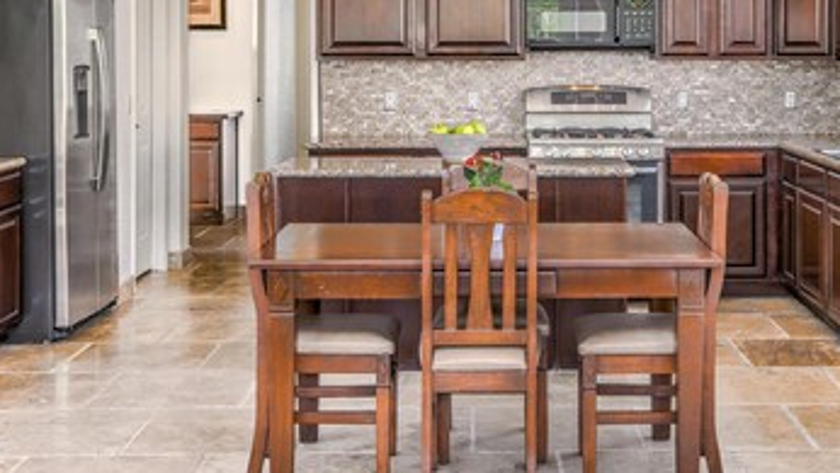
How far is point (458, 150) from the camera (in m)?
6.945
